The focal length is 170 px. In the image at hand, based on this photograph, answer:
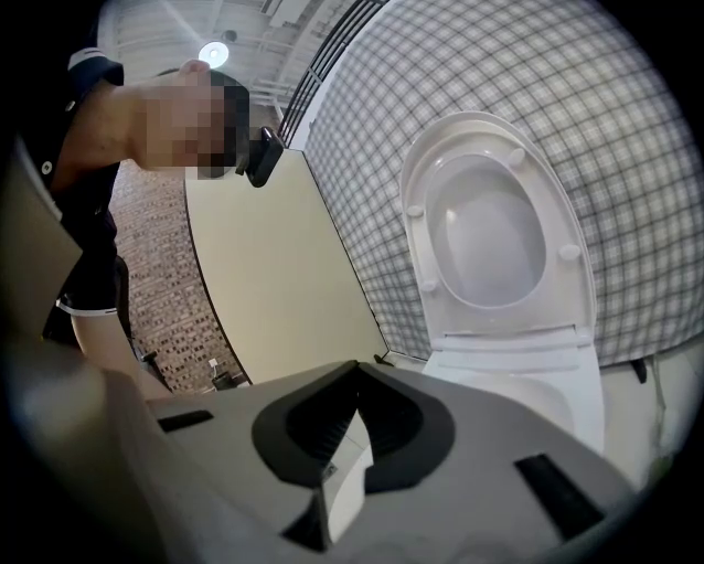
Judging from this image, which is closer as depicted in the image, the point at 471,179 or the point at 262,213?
the point at 471,179

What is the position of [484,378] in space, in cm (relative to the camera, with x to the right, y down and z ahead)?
(27.3, 19.9, 26.1)

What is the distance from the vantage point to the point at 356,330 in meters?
1.083

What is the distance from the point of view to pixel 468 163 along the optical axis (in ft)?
0.852

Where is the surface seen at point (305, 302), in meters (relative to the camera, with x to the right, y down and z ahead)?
(-0.262, 0.117, 0.909)

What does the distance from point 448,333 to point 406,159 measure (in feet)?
1.538

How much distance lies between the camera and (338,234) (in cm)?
114.3

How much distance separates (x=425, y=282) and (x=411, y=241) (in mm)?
109

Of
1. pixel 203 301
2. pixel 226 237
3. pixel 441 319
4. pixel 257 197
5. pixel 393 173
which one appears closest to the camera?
pixel 441 319

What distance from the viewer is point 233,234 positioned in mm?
730

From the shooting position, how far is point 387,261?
2.844 feet

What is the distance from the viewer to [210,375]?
1508mm

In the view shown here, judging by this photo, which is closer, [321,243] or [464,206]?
[464,206]

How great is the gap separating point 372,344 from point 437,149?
112.5cm

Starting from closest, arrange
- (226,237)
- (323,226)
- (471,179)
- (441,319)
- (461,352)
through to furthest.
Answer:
(471,179) < (461,352) < (441,319) < (226,237) < (323,226)

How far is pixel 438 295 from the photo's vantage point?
377mm

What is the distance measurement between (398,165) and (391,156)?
0.192 feet

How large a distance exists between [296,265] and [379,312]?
2.065ft

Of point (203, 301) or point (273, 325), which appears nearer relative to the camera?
point (273, 325)

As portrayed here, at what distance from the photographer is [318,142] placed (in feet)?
3.004

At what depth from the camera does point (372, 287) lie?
1080mm

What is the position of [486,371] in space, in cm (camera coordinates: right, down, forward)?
(27.6, 18.6, 26.5)

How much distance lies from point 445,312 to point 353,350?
78.5cm
